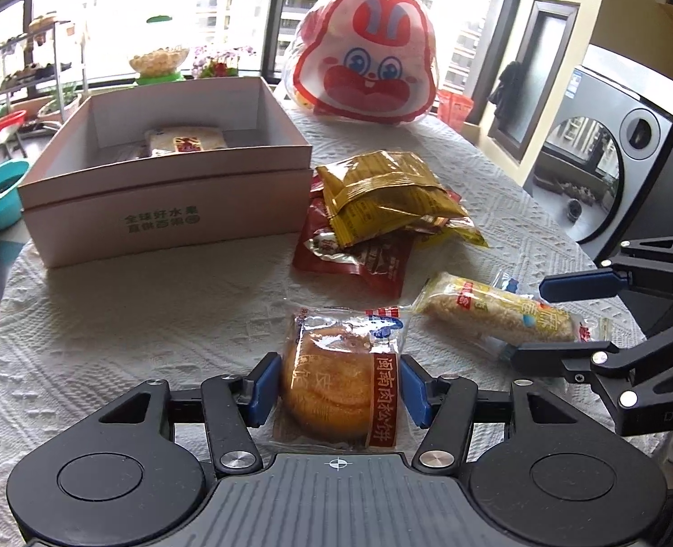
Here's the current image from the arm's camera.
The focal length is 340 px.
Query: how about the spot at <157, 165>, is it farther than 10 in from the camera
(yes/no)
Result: No.
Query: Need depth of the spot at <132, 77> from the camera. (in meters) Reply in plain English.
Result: The depth of the spot at <132, 77> is 1.591 m.
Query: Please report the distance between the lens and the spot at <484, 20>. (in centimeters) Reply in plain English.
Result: Seen from the camera, the spot at <484, 20> lies at a depth of 151.6 cm.
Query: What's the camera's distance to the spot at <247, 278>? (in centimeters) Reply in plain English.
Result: From the lens, the spot at <247, 278> is about 19.8 cm away.
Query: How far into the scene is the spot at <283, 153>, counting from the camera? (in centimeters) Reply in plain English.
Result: The spot at <283, 153> appears at a camera distance of 19.1 cm.
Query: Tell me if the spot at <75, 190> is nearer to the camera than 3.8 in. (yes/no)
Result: No.
